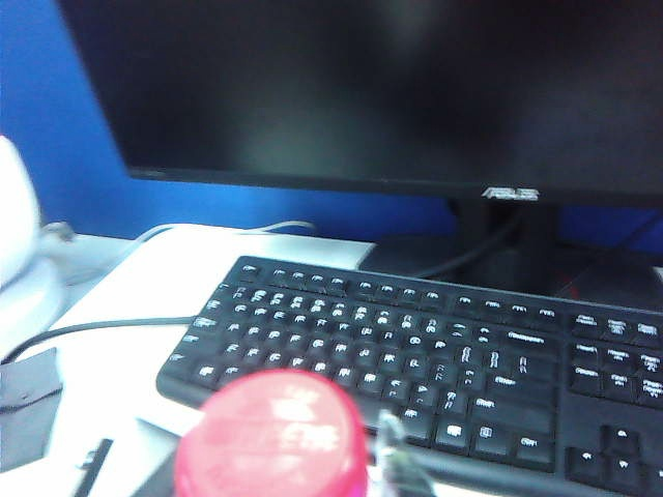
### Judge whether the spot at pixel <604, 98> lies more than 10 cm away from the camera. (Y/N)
Y

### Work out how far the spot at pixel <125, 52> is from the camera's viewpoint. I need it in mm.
Roughly 324 mm.

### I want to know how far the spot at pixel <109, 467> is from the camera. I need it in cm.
It's about 32.5 cm away.

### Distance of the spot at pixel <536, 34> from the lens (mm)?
The depth is 242 mm.

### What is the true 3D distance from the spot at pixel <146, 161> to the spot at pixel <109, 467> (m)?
Looks like 0.227 m.

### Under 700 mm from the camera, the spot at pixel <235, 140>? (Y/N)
Y

